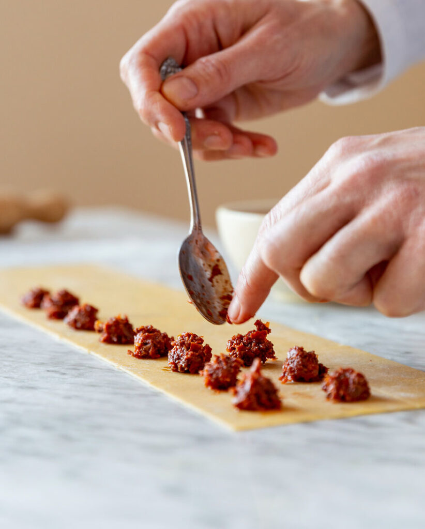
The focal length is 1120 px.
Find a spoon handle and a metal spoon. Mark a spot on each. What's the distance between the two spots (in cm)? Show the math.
Spoon handle: at (185, 152), depth ≈ 57.9 cm
Metal spoon: at (196, 245), depth ≈ 55.3 cm
Gap across the image ≈ 4.9 cm
Depth gap = 57.9 - 55.3 = 2.6 cm
Total distance = sqrt(gap across the image^2 + depth gap^2) = sqrt(4.9^2 + 2.6^2) = 5.5 cm
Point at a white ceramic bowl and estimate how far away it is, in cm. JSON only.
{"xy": [245, 235], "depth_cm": 60.5}
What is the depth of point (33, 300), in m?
0.61
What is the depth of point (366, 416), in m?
0.44
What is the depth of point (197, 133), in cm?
63.3
